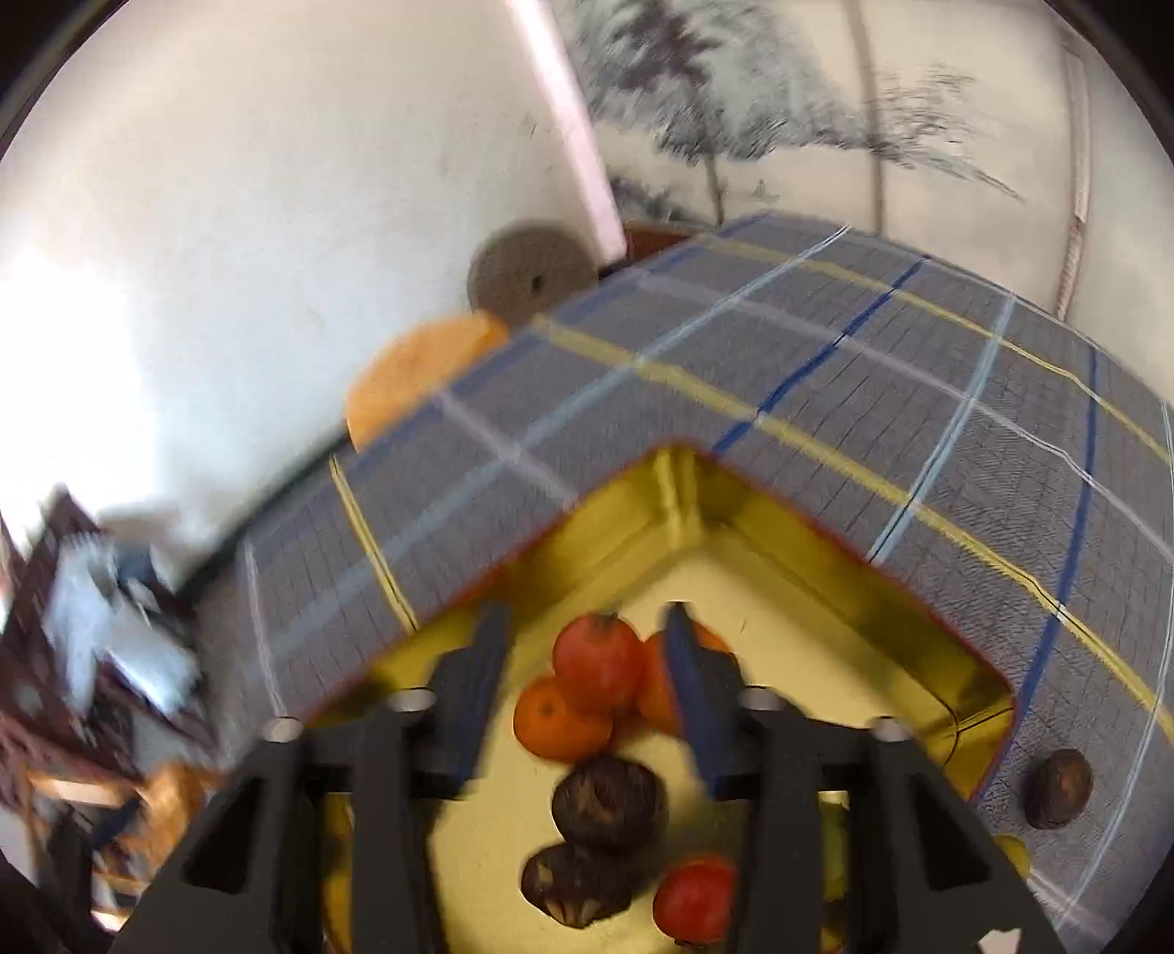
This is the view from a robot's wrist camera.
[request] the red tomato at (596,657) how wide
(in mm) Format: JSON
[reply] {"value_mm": 30}
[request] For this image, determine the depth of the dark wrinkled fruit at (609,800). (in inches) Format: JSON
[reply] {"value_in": 4.8}
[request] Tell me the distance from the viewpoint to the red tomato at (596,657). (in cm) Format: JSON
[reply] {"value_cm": 13.6}
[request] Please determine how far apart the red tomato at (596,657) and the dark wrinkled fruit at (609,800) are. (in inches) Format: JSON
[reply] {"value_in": 1.9}
